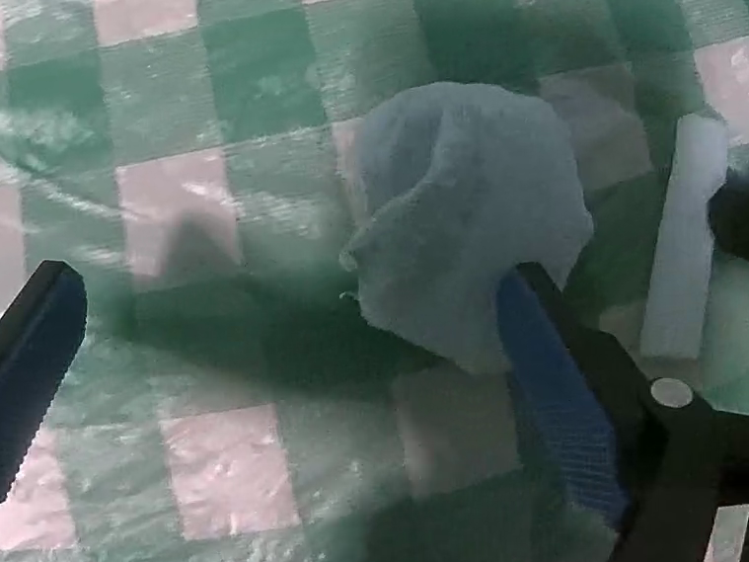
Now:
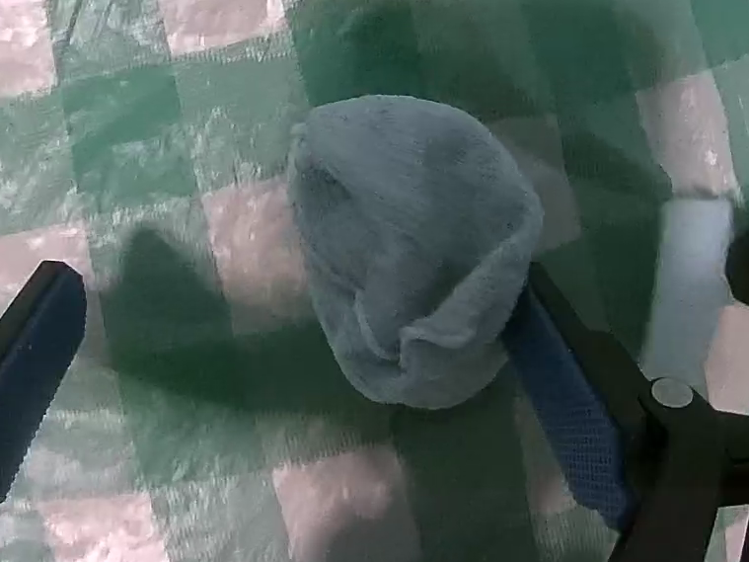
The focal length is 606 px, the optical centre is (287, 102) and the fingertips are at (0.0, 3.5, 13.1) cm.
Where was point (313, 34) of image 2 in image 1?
out of view
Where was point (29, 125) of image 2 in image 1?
[169, 62]
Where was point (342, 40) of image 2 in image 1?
out of view
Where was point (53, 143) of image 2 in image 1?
[193, 78]
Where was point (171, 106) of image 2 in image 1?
[304, 46]
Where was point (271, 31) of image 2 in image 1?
out of view
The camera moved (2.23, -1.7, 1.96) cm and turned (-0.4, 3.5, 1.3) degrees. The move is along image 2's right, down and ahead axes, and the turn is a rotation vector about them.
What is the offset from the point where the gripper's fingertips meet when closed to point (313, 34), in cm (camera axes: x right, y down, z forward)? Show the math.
In image 1: out of view, so can't triangulate
Depth: about 14.5 cm
Right of the camera = (x - centre x) * depth / focal length = (313 - 287) * 14.5 / 606 = 0.6 cm
Down from the camera = (y - centre y) * depth / focal length = (34 - 102) * 14.5 / 606 = -1.6 cm
Offset = (right, down, depth) - fingertips = (0.6, -1.6, 14.5) - (0.0, 3.5, 13.1) = (0.6, -5.1, 1.4) cm
Would the fingertips close on that exact spot? no
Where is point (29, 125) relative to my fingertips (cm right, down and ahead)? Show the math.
In image 1: (169, 62)
Lens distortion: too large to triangulate
Depth: about 14.1 cm
Right of the camera: about -6.4 cm
Down from the camera: about 0.6 cm
Offset = (right, down, depth) - fingertips = (-6.4, 0.6, 14.1) - (0.0, 3.5, 13.1) = (-6.4, -2.9, 1.0) cm
Would the fingertips close on that exact spot? no
